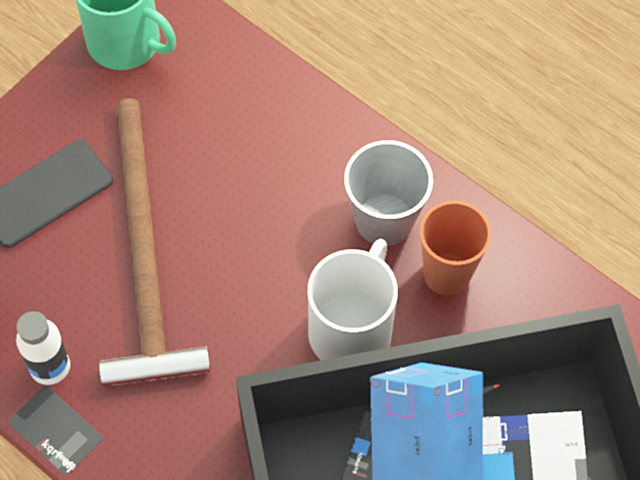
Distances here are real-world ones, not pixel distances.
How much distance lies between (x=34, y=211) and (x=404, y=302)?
41.2 centimetres

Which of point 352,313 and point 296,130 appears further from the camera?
point 296,130

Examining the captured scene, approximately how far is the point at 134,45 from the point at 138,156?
0.133 meters

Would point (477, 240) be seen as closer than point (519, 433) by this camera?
No

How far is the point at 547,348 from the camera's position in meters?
1.493

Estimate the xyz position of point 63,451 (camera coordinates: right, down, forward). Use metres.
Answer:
(-0.259, 0.214, 1.511)

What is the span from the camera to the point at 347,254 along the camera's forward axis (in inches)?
58.79

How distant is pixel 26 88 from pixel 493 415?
643mm

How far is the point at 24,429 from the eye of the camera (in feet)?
4.988

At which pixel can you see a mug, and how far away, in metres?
[123,31], 1.642 metres

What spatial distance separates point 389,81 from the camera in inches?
103.59

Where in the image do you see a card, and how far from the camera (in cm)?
(55,430), 152.0 cm

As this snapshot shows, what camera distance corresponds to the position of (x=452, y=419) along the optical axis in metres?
1.288

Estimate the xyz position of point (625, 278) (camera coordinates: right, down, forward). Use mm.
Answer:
(504, 64, 2468)

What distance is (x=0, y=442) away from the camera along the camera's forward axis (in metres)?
2.339

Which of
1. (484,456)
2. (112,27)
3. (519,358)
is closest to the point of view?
(484,456)

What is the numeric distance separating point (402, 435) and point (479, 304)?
0.326 metres

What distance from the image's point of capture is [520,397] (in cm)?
153.7

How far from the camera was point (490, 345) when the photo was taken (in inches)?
57.12
